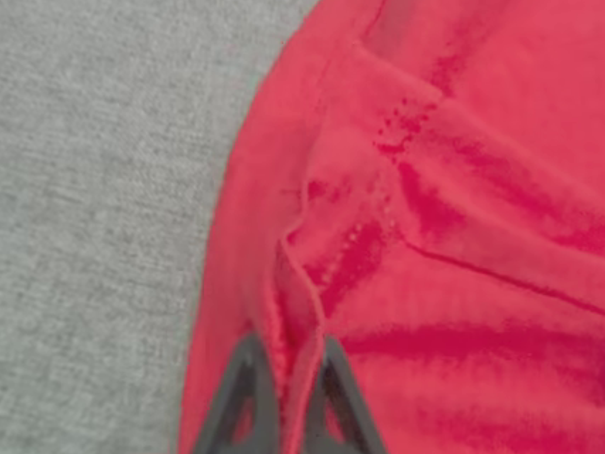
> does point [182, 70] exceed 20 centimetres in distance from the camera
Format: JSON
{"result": false}
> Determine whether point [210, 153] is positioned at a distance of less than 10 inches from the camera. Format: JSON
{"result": true}
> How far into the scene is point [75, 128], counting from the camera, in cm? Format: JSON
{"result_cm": 14}
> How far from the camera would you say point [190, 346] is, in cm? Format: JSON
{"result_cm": 11}
